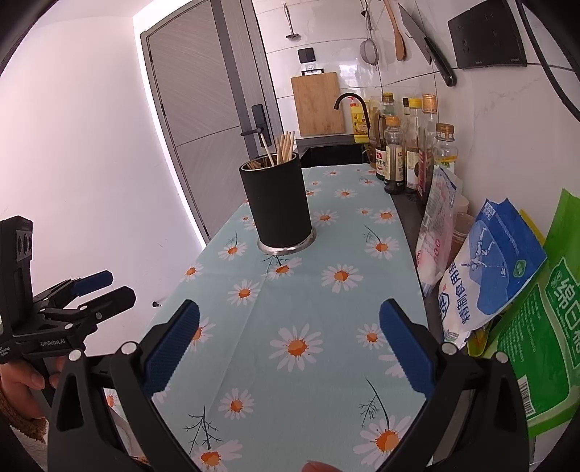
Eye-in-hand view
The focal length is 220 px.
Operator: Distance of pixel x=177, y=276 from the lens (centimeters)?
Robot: 165.5 cm or so.
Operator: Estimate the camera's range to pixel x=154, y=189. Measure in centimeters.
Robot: Somewhere near 141.4 cm.
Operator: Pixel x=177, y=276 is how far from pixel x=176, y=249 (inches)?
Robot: Around 8.5 in.
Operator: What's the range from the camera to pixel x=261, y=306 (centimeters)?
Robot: 31.5 cm from the camera.
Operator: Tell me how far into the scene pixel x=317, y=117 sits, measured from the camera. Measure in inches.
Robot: Depth: 43.1 in.
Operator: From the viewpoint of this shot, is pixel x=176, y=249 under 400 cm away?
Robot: yes
